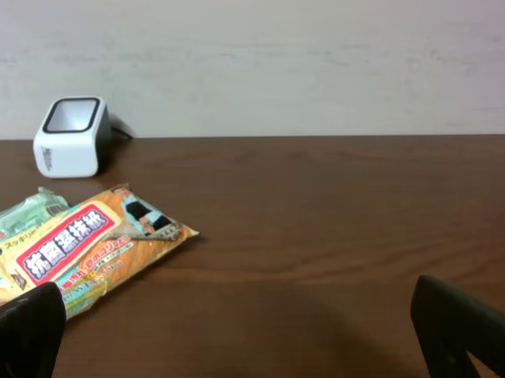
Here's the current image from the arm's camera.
Q1. How far do the arm's fingertips sit from the packet @ (91, 247)?
a. 24.0 centimetres
b. 12.1 centimetres
A1. a

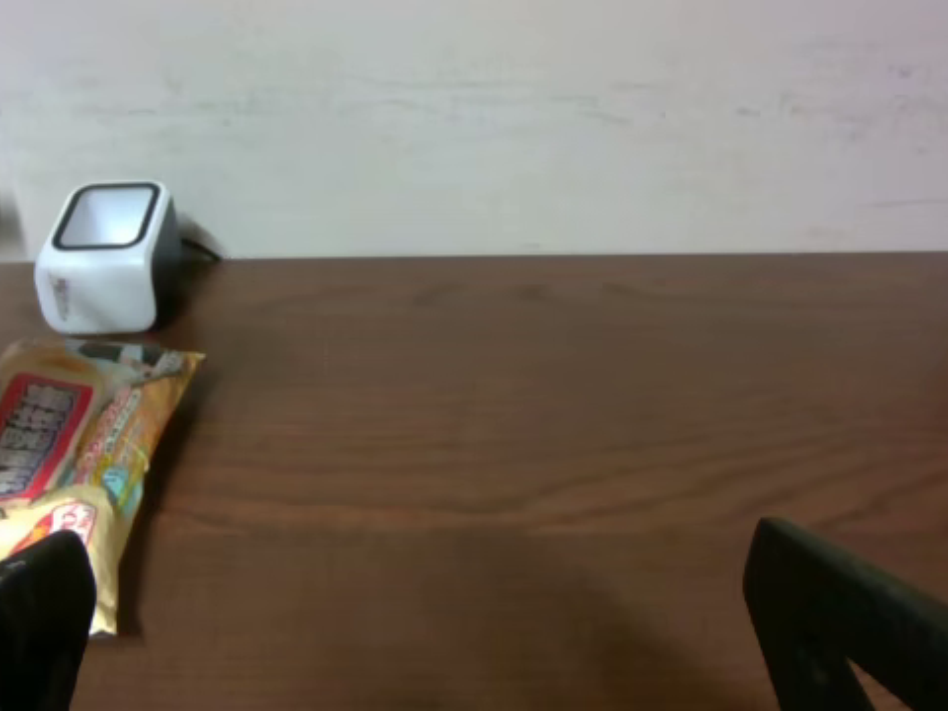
Q2. How far do the arm's fingertips sit from the packet @ (81, 395)?
a. 14.4 centimetres
b. 29.8 centimetres
A2. b

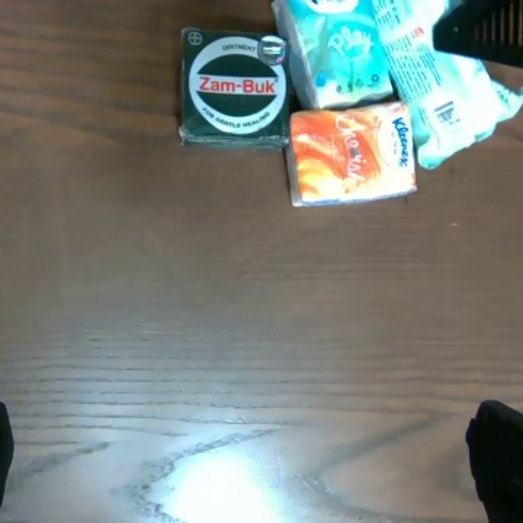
Q3. How far do the arm's fingertips sit from the green Zam-Buk tin @ (236, 79)?
a. 45.0 centimetres
b. 5.4 centimetres
c. 11.0 centimetres
d. 22.3 centimetres
A3. d

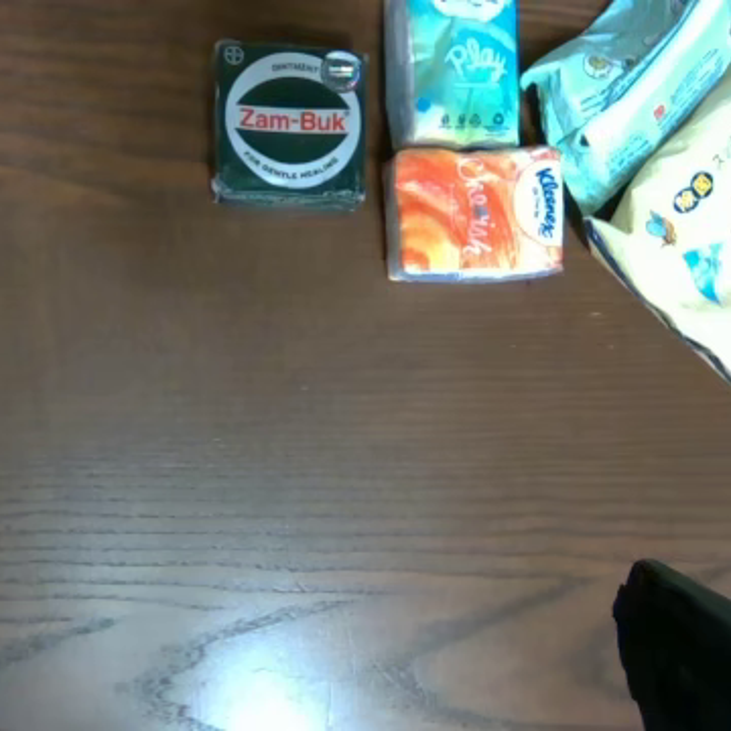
Q4. How far do the arm's fingertips sit from the teal pouch @ (628, 78)?
a. 17.7 centimetres
b. 63.3 centimetres
c. 27.1 centimetres
d. 41.4 centimetres
A4. c

